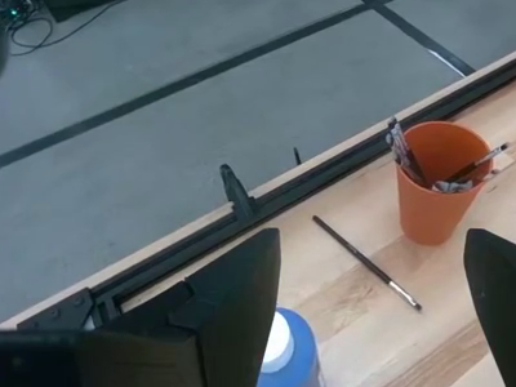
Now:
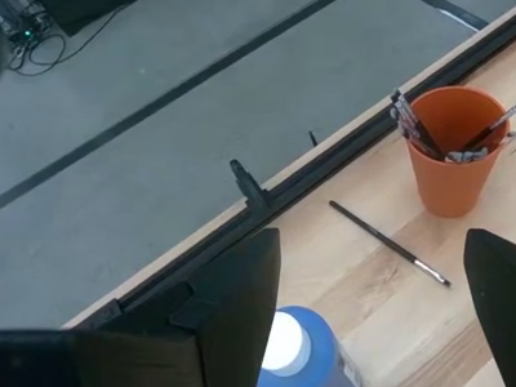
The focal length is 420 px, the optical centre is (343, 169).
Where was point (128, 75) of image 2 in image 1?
[113, 69]
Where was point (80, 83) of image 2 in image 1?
[62, 70]
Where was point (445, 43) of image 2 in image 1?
[434, 82]
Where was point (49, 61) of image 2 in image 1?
[32, 43]
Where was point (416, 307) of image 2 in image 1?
[386, 327]
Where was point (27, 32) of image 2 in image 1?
[14, 12]
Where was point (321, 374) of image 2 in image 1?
[300, 376]
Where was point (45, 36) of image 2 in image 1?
[32, 18]
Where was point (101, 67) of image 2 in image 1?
[86, 57]
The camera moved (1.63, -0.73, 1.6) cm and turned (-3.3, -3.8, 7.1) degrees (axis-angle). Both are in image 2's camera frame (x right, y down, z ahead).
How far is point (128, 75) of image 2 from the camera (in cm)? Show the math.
In image 1: (113, 69)
Lens distortion: small
With the camera's turn undone = (113, 69) rotated by (3.3, 3.8, -7.1) degrees = (134, 74)
Shift in x = 134 - 128 = 6 px, too small to triangulate
Depth ≈ 205.0 cm
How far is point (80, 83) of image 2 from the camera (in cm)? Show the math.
In image 1: (62, 70)
Lens distortion: small
With the camera's turn undone = (62, 70) rotated by (3.3, 3.8, -7.1) degrees = (86, 82)
Shift in x = 86 - 80 = 6 px, too small to triangulate
Depth ≈ 207.7 cm
